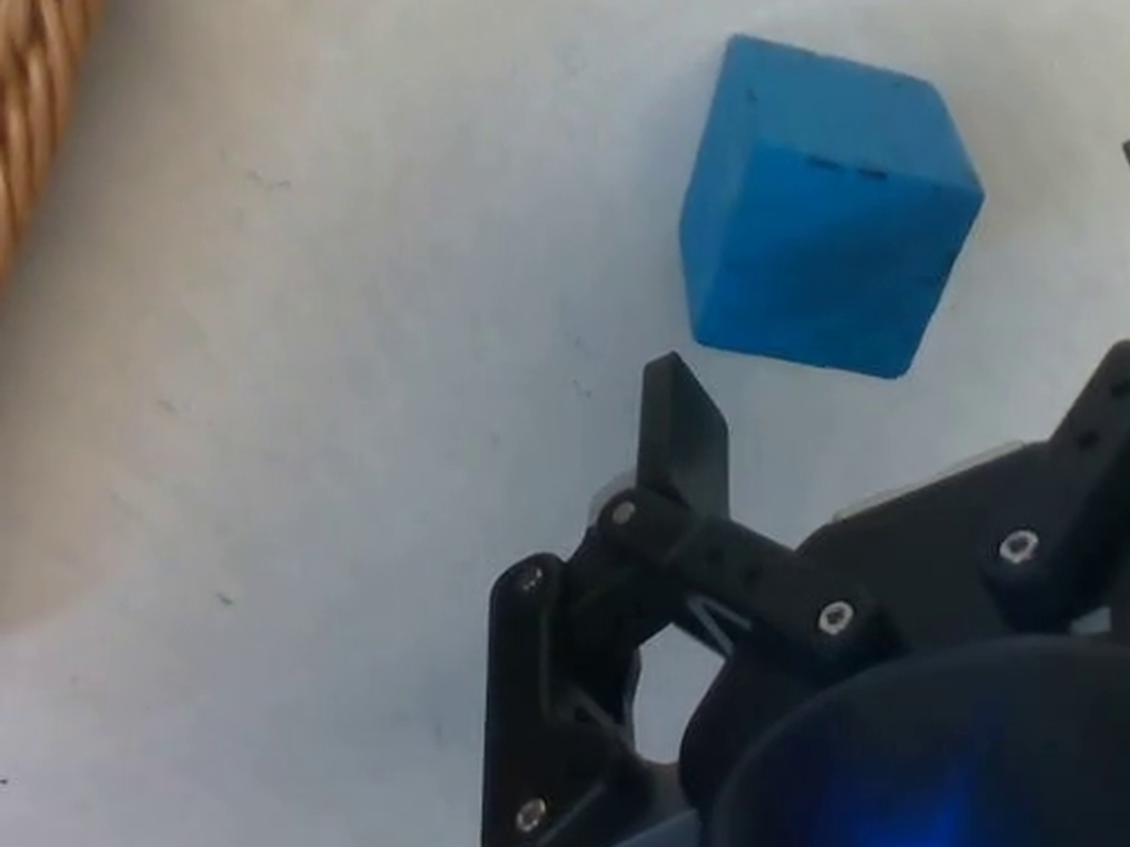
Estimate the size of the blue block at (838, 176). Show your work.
True size ≈ 6.9 cm
Endpoints: (792, 362), (867, 65)
Size in the image = √((867 - 792)² + (362 - 65)²) = 306 px
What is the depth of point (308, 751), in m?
0.44
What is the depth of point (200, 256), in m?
0.32
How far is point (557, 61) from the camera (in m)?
0.30
